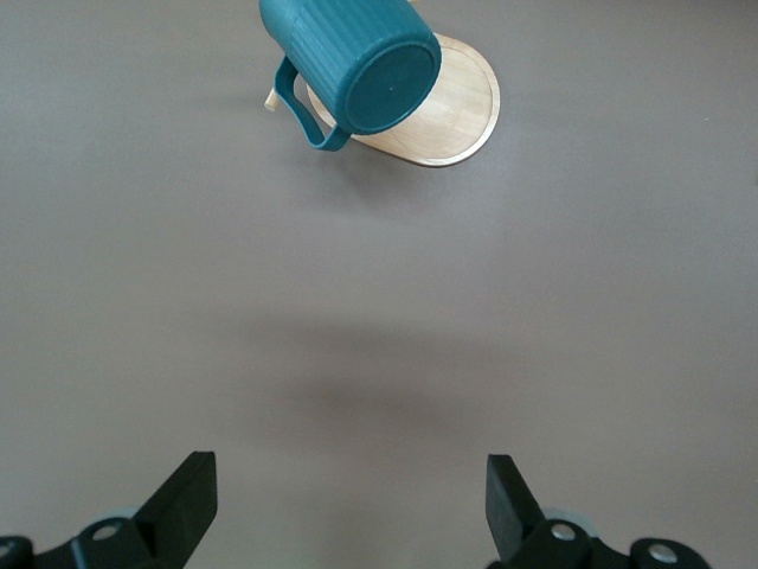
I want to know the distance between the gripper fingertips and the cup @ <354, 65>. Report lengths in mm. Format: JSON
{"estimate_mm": 210}
